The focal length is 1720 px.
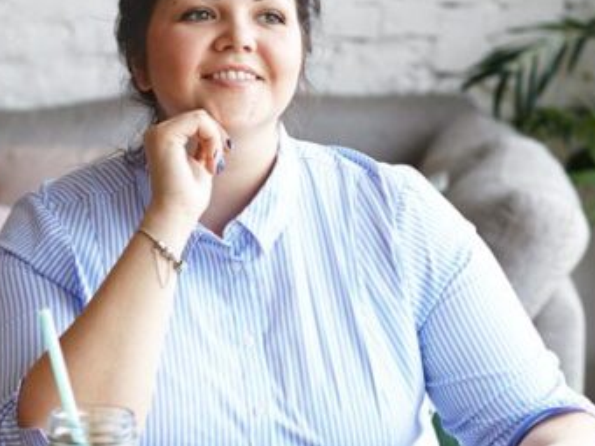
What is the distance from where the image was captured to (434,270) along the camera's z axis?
70.6 inches

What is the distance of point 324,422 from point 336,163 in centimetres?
31

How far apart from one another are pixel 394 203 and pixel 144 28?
1.07 feet

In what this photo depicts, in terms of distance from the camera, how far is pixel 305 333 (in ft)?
5.74

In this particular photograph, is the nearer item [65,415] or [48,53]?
[65,415]

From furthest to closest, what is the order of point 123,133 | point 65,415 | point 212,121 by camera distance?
point 123,133, point 212,121, point 65,415

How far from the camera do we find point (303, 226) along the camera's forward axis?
5.94 feet

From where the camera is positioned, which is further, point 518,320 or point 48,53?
point 48,53

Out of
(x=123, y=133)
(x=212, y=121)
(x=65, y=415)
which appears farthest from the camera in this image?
(x=123, y=133)

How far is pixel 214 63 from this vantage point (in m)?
1.76

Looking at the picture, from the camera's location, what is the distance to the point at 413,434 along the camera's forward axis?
5.90 feet

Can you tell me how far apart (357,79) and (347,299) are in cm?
258

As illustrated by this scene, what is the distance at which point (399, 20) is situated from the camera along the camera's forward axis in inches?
168

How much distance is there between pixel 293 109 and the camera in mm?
2180

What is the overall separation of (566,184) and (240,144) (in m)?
1.58

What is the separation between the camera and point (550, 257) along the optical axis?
9.76 ft

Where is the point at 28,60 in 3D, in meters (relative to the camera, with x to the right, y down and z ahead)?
(-0.68, -0.41, 4.38)

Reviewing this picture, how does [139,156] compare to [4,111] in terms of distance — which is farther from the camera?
[4,111]

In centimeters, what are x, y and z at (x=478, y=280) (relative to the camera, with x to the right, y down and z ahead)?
(19, 6, 180)

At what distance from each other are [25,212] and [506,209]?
1.35 m

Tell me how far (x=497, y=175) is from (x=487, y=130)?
1.95ft

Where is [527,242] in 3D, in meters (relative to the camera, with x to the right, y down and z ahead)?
(0.40, 0.03, 2.96)

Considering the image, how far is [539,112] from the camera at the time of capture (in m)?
4.00
